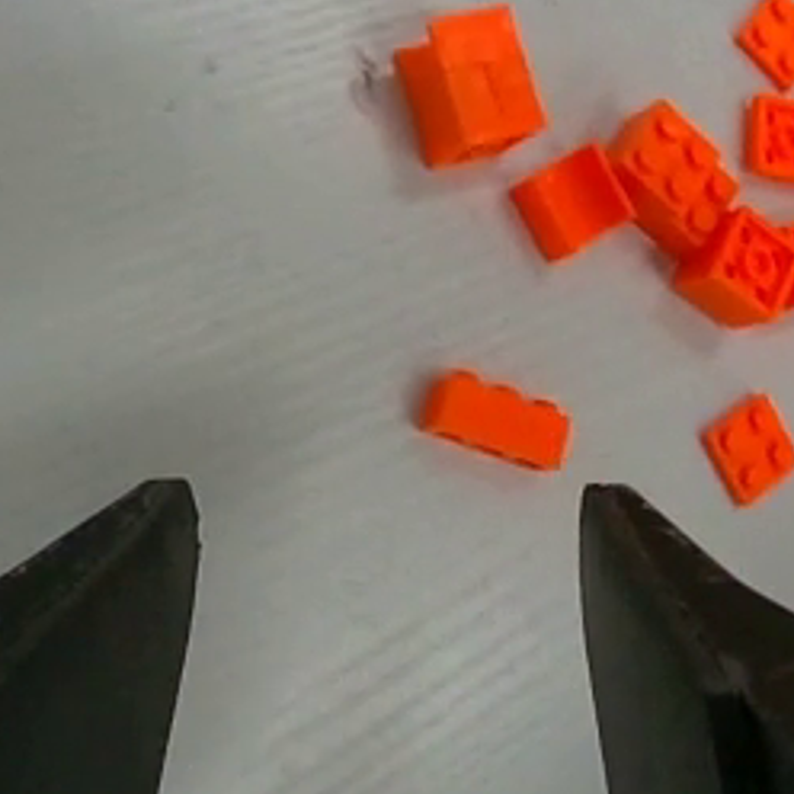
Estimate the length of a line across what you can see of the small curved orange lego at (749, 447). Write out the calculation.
Real size ≈ 1.6 cm
Edges: (729, 410), (771, 486)
Apparent size = √((771 - 729)² + (486 - 410)²) = 87 px
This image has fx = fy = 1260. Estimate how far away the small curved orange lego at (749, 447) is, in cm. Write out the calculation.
Depth = focal length · real size / apparent size = 1260 · 1.6 / 87 = 23.2 cm
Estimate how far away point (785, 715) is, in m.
0.079
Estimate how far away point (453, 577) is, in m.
0.212
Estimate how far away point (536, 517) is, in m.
0.220
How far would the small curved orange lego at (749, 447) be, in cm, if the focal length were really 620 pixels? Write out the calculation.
Depth = focal length · real size / apparent size = 620 · 1.6 / 87 = 11.4 cm
